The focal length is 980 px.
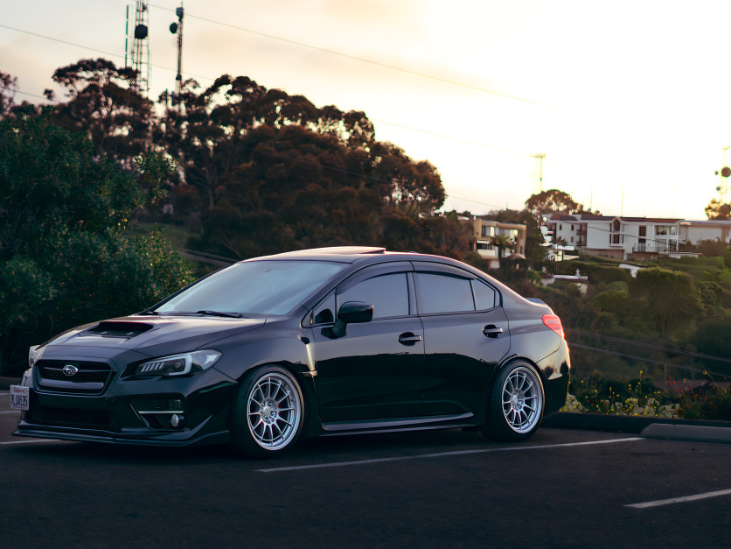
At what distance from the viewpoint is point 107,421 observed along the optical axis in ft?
23.3

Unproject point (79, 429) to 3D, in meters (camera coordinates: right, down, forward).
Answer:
(-2.11, 1.14, 7.24)

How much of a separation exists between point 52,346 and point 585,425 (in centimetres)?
553

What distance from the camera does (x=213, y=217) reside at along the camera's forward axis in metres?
50.0

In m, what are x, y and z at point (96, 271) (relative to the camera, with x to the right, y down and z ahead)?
(-5.41, -0.05, 19.81)

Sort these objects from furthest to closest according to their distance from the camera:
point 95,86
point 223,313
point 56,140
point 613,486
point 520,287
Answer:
point 520,287, point 95,86, point 56,140, point 223,313, point 613,486

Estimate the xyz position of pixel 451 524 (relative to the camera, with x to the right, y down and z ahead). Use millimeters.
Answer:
(468, 1359, 5309)

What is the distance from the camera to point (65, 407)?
7273 mm

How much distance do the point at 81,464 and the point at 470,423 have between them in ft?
11.4

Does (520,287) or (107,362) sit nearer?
(107,362)

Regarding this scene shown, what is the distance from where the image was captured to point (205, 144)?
5393 centimetres

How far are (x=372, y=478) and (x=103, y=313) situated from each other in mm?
14166

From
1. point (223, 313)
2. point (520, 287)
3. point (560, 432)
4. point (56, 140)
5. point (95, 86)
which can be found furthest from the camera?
point (520, 287)

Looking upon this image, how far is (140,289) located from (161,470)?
1323 cm

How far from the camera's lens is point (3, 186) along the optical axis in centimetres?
1999

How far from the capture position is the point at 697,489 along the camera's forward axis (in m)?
6.48

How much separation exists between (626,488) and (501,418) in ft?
7.80

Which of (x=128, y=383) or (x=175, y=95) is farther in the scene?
(x=175, y=95)

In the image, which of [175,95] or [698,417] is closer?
[698,417]

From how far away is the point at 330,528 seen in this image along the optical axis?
203 inches

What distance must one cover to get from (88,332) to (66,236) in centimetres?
1341

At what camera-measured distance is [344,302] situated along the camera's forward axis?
8075 mm

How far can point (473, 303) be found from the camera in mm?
9061
